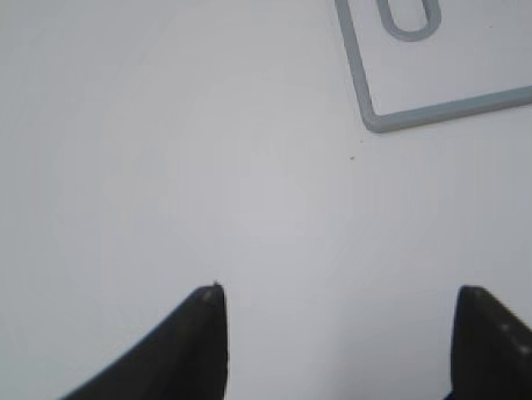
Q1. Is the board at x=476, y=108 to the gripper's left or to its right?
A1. That's right.

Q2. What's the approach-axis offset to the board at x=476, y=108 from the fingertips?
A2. Around 25.6 centimetres forward.

